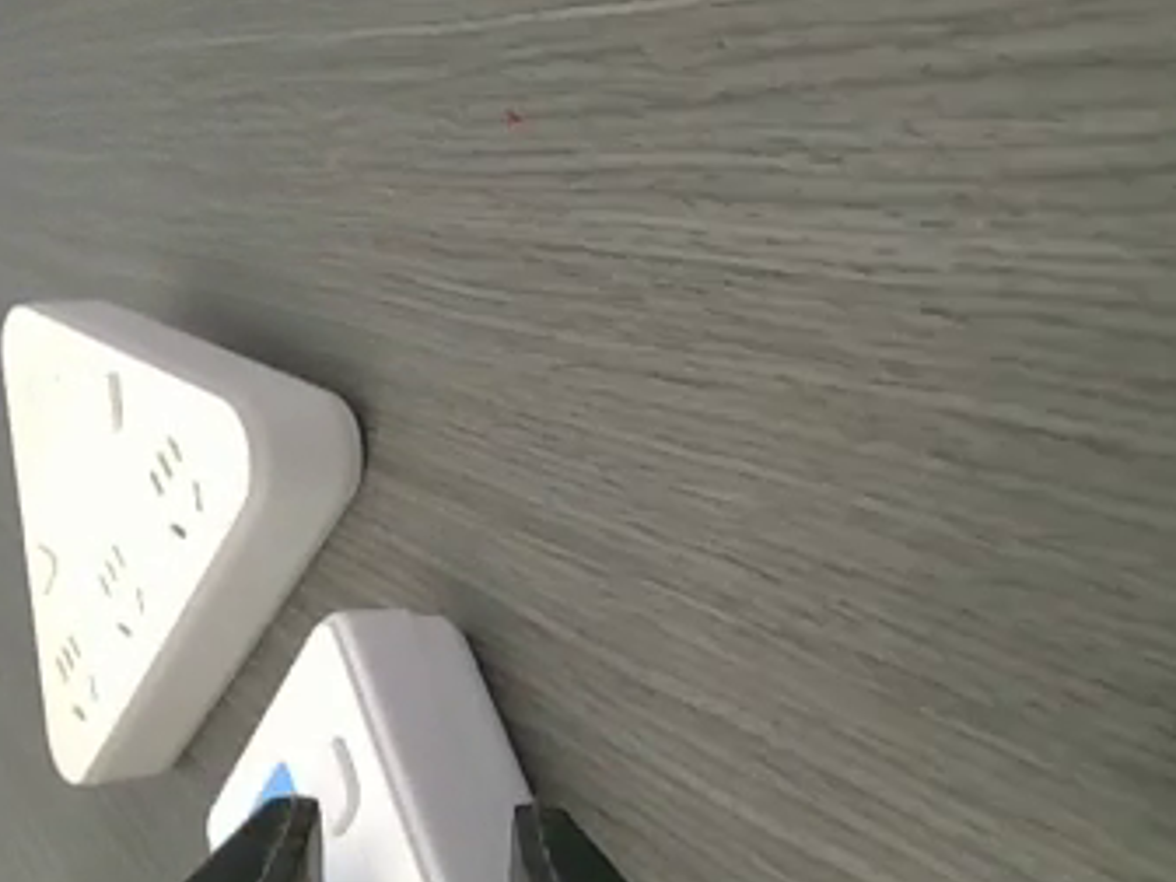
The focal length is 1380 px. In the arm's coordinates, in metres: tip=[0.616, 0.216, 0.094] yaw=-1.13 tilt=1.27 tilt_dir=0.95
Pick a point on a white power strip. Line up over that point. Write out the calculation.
White power strip: at (187, 474)
Spot straight below the gripper: (848, 815)
Gap right in the picture ≈ -0.156 m
Gap up in the picture ≈ 0.074 m
Picture right, in the arm's axes = (cos(yaw), sin(yaw)) = (cos(-1.13), sin(-1.13)) = (0.427, -0.904)
Picture up, in the arm's axes = (-sin(yaw), cos(yaw)) = (0.904, 0.427)
Move = gap right · picture right + gap up · picture up = -0.156 · (0.427, -0.904) + 0.074 · (0.904, 0.427) = (0.000, 0.173) m
New position = tip + move = (0.616, 0.216) + (0.000, 0.173) = (0.616, 0.389) m
Distance to move = √(0.000² + 0.173²) = 0.173 m
Already lined up (within 0.02 m)? 0.173 ≥ 0.02, so no
